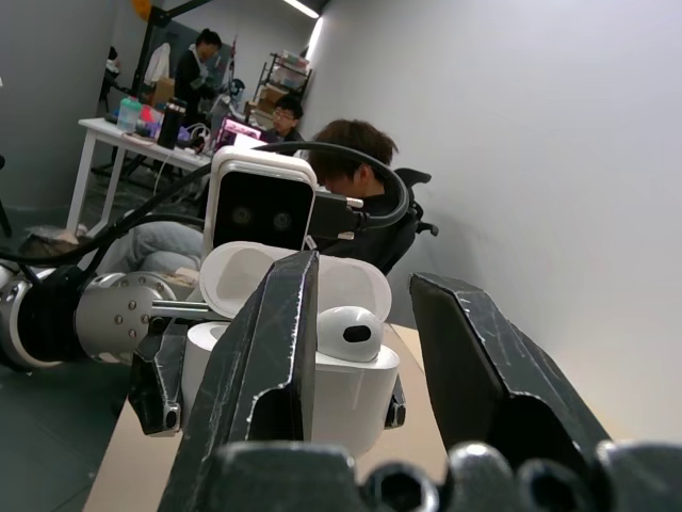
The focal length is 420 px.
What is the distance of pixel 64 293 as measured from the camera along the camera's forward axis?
0.873 ft

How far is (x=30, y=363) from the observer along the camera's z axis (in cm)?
27.2

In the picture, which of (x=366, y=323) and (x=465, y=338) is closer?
(x=465, y=338)

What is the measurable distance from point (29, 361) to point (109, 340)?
59 millimetres

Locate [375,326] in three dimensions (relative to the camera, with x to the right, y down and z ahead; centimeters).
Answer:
(1.3, 2.3, 13.4)

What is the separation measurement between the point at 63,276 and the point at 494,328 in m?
0.28

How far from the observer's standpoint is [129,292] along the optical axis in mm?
259

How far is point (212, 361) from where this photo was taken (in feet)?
0.21

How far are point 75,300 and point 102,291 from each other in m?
0.02

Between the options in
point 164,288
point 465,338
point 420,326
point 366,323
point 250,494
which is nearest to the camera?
point 250,494

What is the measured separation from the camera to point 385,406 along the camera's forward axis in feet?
0.41

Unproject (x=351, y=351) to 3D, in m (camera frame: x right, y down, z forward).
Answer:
(0.004, 0.029, 0.126)

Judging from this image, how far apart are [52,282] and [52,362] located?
5.5cm

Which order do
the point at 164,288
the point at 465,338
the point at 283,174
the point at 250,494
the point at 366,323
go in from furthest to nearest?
the point at 164,288 → the point at 283,174 → the point at 366,323 → the point at 465,338 → the point at 250,494

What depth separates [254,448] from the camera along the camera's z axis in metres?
0.05

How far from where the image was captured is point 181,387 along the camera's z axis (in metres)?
0.12

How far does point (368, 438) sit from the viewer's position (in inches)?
4.90

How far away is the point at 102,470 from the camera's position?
0.926ft

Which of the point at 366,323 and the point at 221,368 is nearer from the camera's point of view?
the point at 221,368

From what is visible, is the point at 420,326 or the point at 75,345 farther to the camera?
the point at 75,345

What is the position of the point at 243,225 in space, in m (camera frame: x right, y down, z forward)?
(-0.042, -0.013, 0.190)

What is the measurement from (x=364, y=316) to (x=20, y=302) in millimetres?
245

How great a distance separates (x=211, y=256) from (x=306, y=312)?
9.5cm
